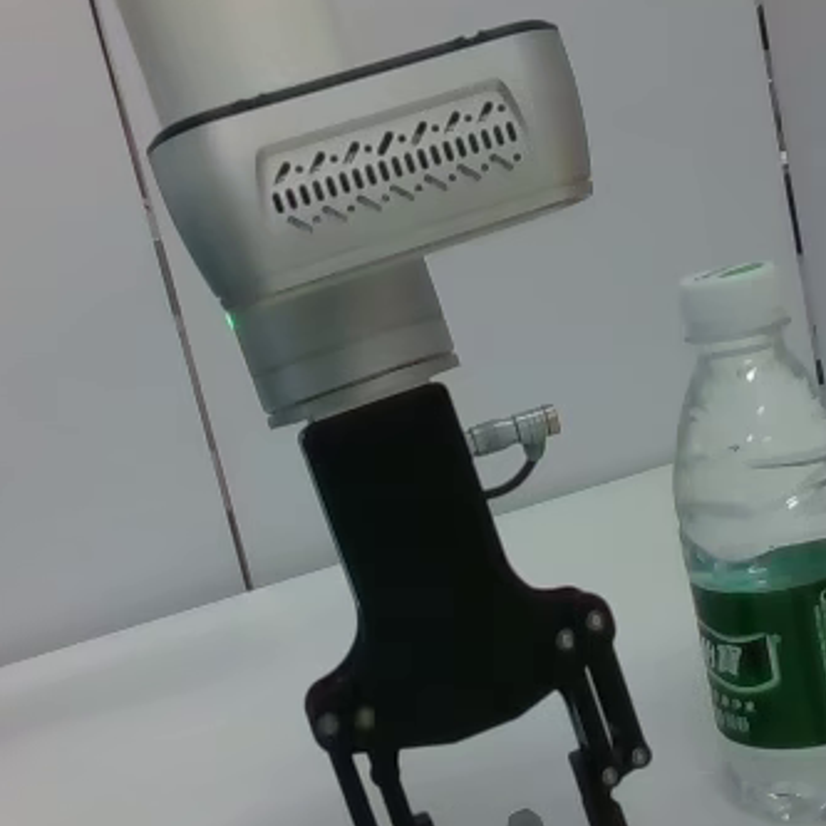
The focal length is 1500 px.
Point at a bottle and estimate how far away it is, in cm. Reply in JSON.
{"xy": [767, 475], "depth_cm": 46.7}
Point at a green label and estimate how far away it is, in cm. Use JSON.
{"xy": [794, 656], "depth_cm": 47.3}
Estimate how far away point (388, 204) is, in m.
0.351
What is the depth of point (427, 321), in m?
0.394
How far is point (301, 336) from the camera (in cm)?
38.2
